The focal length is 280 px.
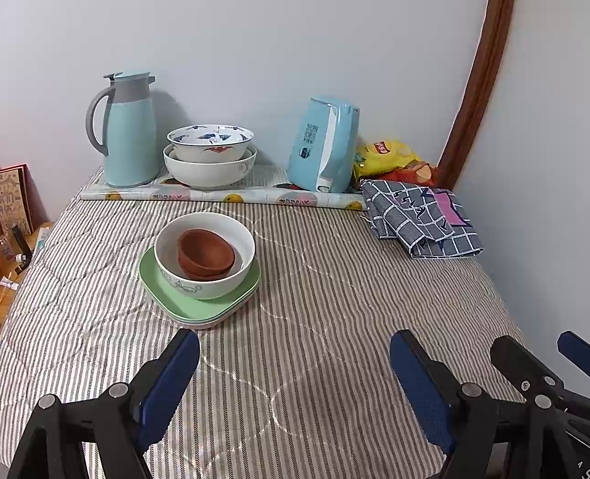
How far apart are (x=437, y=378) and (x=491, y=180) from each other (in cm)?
76.2

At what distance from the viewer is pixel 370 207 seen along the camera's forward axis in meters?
0.547

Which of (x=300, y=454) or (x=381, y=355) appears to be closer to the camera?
(x=300, y=454)

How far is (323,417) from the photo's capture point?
0.833ft

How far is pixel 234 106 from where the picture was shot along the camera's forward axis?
59.2 centimetres

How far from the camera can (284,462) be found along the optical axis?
20.8 centimetres

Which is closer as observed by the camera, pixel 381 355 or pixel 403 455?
pixel 403 455

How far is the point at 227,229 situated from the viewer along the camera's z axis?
361mm

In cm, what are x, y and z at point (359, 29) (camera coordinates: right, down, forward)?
(15.1, -50.3, 51.4)

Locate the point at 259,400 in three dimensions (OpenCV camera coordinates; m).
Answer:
(-0.038, 0.168, 0.258)

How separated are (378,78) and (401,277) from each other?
0.496 metres

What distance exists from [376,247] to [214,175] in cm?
32.4

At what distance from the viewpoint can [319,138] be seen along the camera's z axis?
536 millimetres

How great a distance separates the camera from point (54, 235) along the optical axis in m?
0.369

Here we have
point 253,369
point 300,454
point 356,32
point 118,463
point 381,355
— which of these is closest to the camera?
point 118,463

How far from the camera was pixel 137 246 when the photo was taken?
1.295ft

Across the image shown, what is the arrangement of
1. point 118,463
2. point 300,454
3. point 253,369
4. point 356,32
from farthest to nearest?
1. point 356,32
2. point 253,369
3. point 300,454
4. point 118,463

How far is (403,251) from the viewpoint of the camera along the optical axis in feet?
1.679

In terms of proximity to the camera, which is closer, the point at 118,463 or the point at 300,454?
the point at 118,463

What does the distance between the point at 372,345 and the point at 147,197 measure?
1.527 feet

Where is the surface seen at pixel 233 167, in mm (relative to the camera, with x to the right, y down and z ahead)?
(-112, -133, 491)

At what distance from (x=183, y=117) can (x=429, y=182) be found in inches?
23.18

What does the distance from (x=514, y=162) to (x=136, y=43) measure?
94.6cm
